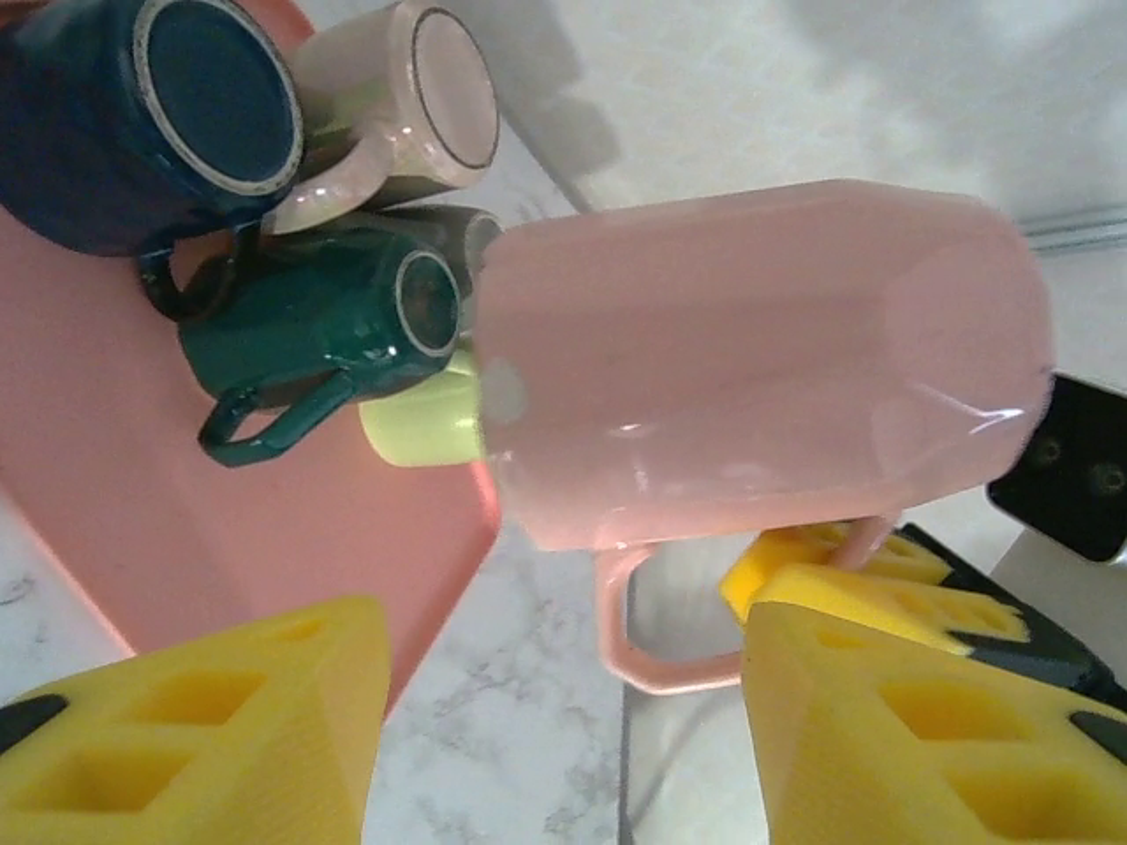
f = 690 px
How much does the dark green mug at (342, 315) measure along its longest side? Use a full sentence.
The true length of the dark green mug at (342, 315), not its pixel size, is 13 cm.

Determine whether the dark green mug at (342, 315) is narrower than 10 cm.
Yes

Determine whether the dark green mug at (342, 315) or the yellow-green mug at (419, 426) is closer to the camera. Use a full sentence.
Looking at the dark green mug at (342, 315) and the yellow-green mug at (419, 426), what sits nearer the lens is the dark green mug.

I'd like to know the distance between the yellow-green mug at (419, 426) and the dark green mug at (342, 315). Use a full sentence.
From the yellow-green mug at (419, 426) to the dark green mug at (342, 315) it is 13 cm.

